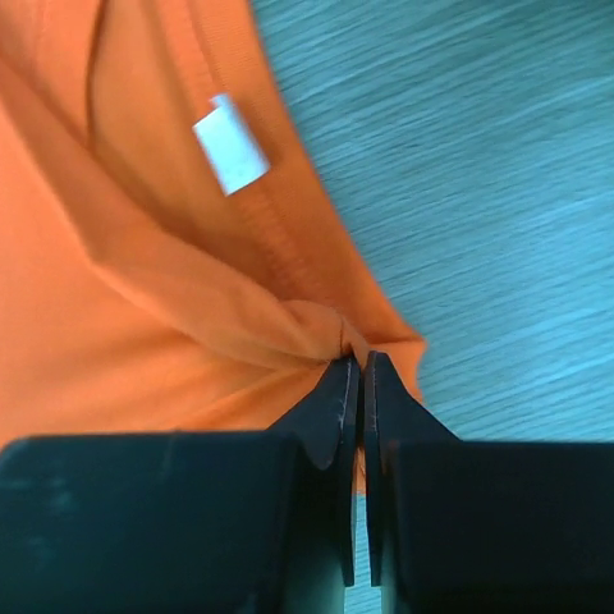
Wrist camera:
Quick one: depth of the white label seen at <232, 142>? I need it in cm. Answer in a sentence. The distance between the lens and the white label seen at <232, 142> is 16.6 cm.
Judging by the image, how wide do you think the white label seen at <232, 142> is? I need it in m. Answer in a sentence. Measured across, the white label seen at <232, 142> comes to 0.017 m.
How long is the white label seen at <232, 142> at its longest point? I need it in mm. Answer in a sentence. The estimate for the length of the white label seen at <232, 142> is 27 mm.
